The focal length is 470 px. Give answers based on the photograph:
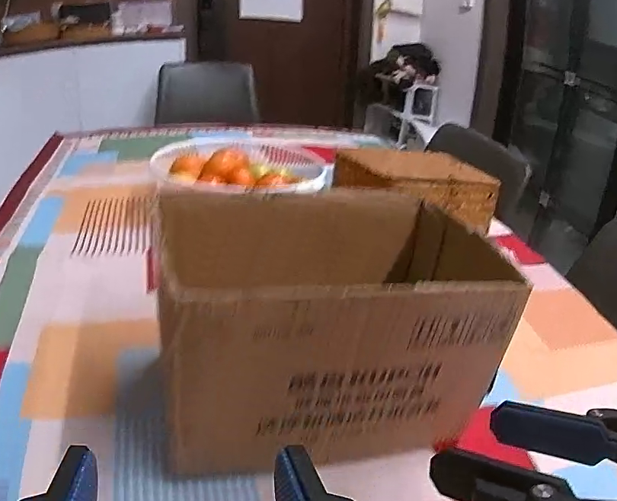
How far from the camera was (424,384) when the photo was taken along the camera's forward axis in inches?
11.49

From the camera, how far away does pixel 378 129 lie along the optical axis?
8.060ft

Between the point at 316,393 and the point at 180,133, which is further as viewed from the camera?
the point at 180,133

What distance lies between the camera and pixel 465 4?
192.5 centimetres

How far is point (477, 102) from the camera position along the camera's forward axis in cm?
197.0

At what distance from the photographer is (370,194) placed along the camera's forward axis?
38.6cm

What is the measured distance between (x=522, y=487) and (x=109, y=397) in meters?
0.316

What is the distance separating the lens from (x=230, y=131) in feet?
3.871

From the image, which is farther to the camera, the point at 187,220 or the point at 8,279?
the point at 8,279

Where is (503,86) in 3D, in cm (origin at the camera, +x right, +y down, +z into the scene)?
(90.9, -75.4, 190.3)

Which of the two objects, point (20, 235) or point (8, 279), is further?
point (20, 235)

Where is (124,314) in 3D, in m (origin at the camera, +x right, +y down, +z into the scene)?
(-0.181, 0.061, 0.435)

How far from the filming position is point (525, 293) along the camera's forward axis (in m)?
0.281

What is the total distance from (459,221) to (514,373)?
0.193 m

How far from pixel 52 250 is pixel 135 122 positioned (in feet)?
4.953

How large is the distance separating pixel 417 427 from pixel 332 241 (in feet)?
0.529

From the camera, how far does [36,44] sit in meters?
1.590

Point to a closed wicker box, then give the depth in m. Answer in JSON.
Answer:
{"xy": [420, 179], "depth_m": 0.656}
